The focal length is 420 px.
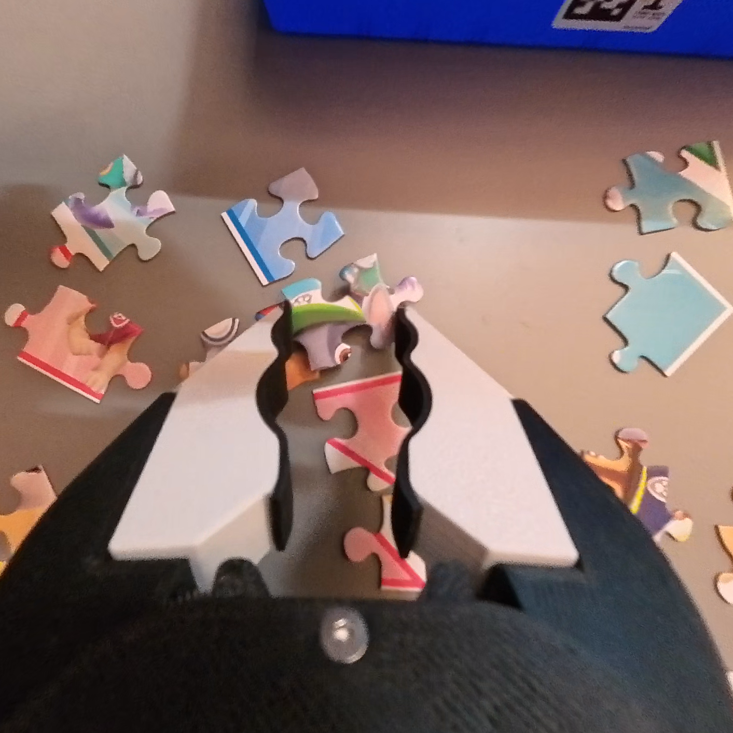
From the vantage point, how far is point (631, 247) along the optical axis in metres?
0.173

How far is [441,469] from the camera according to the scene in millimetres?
78

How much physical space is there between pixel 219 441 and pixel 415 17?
0.582ft

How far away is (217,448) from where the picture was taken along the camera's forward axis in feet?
0.258

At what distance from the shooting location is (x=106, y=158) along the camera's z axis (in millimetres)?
164

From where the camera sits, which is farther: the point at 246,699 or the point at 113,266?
the point at 113,266

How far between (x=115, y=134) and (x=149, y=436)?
154 mm

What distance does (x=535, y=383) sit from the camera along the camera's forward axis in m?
0.168

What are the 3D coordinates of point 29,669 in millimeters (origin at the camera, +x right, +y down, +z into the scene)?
(-41, 36, 50)

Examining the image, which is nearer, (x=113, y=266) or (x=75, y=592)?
(x=75, y=592)

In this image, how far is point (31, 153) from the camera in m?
0.163

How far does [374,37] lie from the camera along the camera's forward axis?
17.0 centimetres

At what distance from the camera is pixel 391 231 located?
0.169 meters

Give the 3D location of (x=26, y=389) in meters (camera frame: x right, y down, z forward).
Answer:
(-0.134, 0.009, 0.158)

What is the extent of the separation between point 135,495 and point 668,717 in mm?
77

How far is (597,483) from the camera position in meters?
0.077

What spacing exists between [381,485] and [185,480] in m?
0.100

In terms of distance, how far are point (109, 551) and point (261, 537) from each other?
0.023 metres

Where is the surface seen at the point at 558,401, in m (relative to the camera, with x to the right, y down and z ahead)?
(0.074, 0.013, 0.168)

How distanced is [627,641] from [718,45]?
22.7 centimetres
